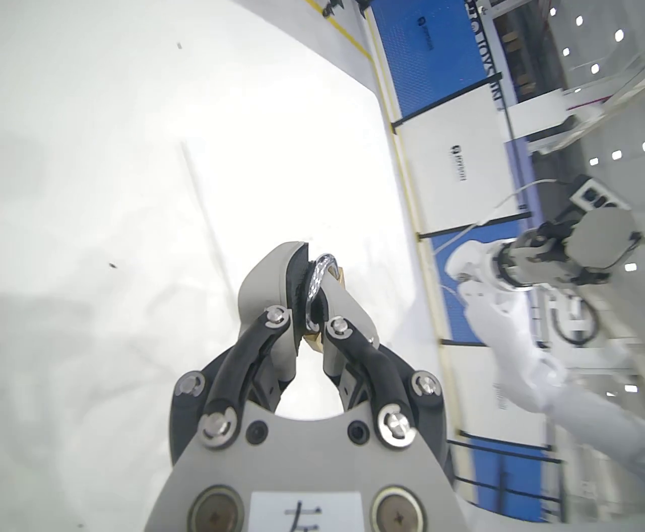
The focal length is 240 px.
Input: Work out how far the surface at (108, 61) is from the surface at (515, 50).
Output: about 3.94 meters
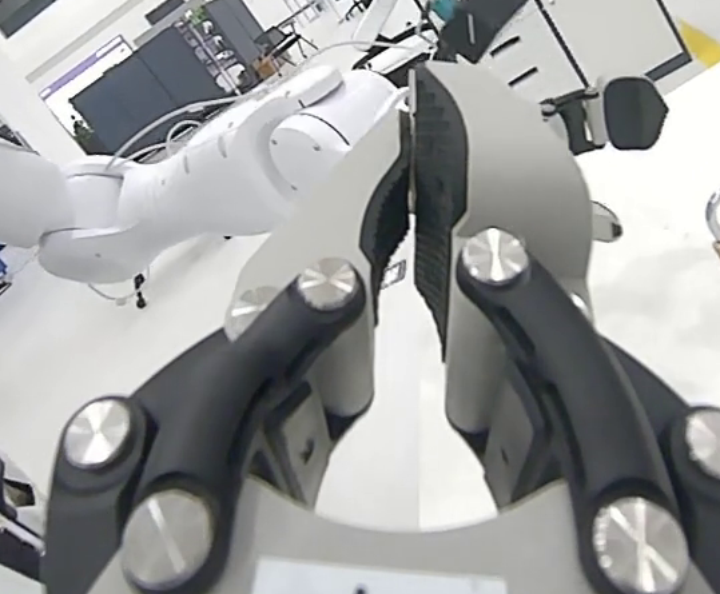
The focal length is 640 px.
Input: Work out how far the surface at (699, 172) is from the surface at (172, 538).
Output: about 0.56 meters
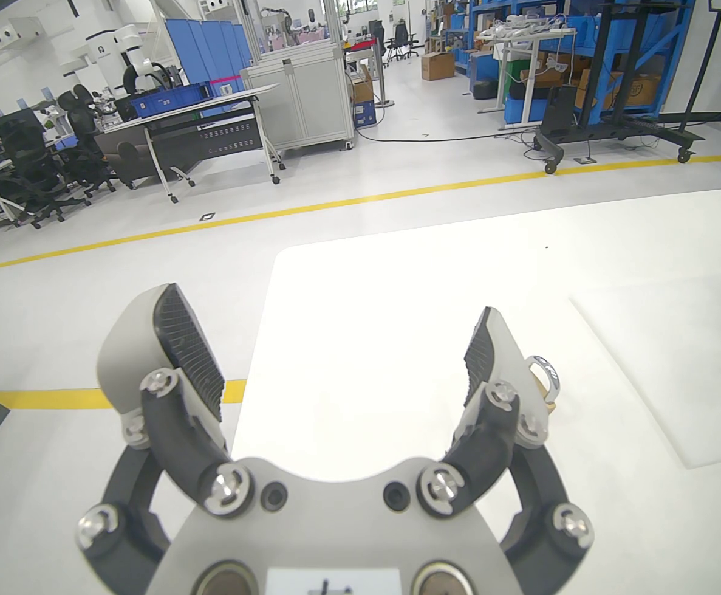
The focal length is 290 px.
Input: Work out how far the surface at (287, 139) is from the surface at (63, 129).
Output: about 2.84 meters
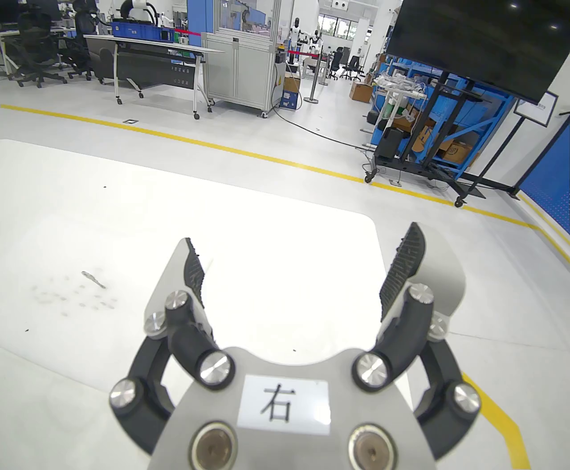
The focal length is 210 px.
Input: Work out how far the surface at (291, 334) is from the surface at (142, 46).
Output: about 3.46 meters
